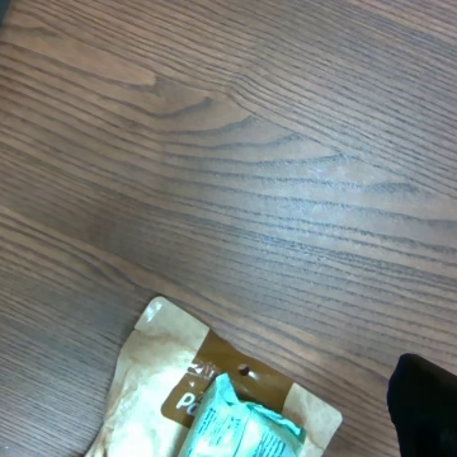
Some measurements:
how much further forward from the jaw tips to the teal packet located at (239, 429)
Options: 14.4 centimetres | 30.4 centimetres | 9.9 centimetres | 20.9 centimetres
9.9 centimetres
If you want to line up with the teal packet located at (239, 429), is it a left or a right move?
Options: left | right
right
